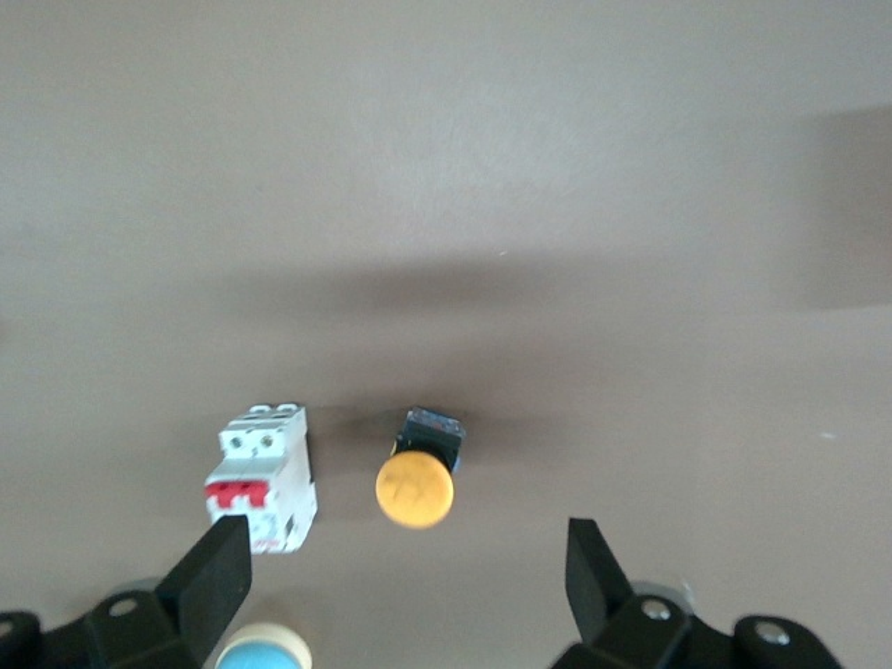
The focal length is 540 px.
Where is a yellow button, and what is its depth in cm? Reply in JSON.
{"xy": [417, 488], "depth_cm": 26.6}
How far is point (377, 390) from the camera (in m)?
0.34
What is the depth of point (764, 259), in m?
0.32
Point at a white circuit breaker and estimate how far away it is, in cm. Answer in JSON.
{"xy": [262, 475], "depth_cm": 28.1}
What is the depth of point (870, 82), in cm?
29.6
